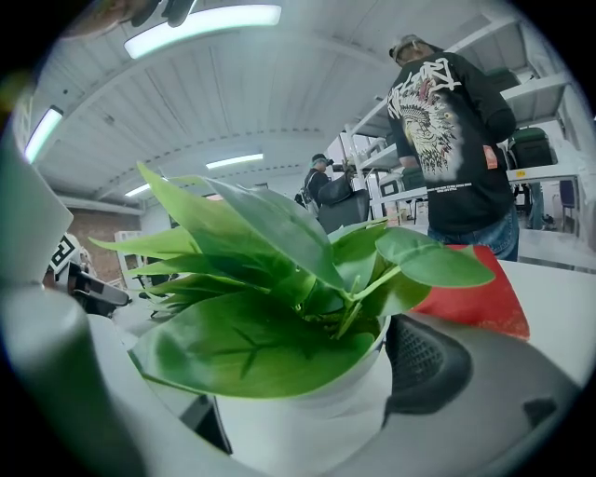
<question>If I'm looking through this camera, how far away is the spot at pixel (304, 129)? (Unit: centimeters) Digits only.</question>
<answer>252.1</answer>
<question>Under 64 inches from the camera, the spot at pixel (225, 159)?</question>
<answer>No.</answer>
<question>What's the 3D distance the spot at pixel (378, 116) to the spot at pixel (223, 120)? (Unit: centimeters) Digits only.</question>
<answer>229.2</answer>
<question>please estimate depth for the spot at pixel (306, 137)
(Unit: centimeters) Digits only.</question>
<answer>267.2</answer>
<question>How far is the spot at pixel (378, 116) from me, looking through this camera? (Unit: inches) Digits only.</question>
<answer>40.7</answer>
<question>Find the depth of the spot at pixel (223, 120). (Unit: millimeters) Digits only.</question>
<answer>1717</answer>
